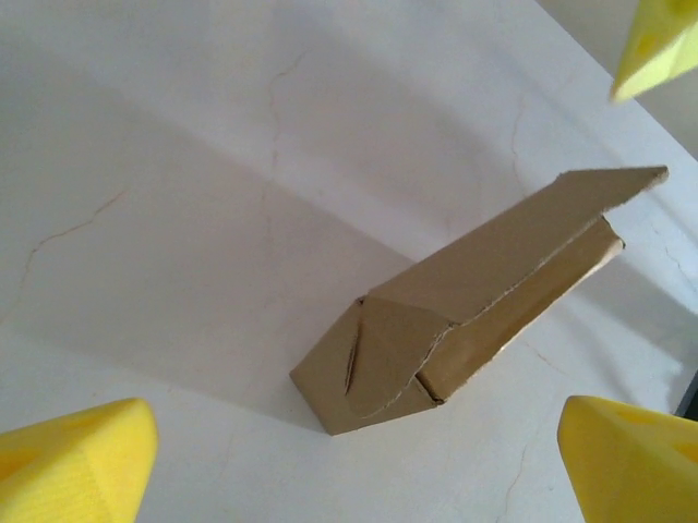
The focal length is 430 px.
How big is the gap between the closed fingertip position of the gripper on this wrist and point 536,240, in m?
0.110

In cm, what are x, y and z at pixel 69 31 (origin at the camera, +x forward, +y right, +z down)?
(35.6, -23.5, -19.3)

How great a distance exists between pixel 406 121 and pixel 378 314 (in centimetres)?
32.4

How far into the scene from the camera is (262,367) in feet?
0.957

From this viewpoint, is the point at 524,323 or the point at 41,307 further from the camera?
the point at 41,307

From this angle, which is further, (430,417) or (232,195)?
(232,195)

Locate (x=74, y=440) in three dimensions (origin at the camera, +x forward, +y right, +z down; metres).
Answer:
(0.072, -0.047, 0.031)

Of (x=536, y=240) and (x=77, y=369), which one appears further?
(x=77, y=369)

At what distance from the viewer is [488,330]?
0.176 meters

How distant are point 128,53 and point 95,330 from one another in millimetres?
244

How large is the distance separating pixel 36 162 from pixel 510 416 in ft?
1.310

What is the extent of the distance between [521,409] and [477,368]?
0.679 ft

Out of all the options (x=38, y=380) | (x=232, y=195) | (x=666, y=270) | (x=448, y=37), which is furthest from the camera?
(x=448, y=37)

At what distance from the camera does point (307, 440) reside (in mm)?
281

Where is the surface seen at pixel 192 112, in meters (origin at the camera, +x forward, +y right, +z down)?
(0.360, -0.132, -0.125)

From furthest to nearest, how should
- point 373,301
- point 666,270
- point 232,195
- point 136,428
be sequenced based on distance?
1. point 666,270
2. point 232,195
3. point 373,301
4. point 136,428

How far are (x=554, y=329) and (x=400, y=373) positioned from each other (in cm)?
29.6

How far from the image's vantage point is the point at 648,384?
0.390m

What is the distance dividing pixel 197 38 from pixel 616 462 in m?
0.444

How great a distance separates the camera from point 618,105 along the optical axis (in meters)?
0.575

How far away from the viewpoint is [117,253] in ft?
0.963

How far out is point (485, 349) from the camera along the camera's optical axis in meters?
0.172

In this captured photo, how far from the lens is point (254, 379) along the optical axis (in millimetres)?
287

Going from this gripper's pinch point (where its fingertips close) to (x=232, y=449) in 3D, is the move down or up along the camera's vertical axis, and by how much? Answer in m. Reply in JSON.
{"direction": "down", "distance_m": 0.083}

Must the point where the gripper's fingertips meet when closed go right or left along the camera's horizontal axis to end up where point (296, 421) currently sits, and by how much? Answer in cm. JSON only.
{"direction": "left", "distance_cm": 3.7}

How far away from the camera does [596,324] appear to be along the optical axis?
400mm

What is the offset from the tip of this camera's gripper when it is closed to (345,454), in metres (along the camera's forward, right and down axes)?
(0.191, -0.005, 0.095)
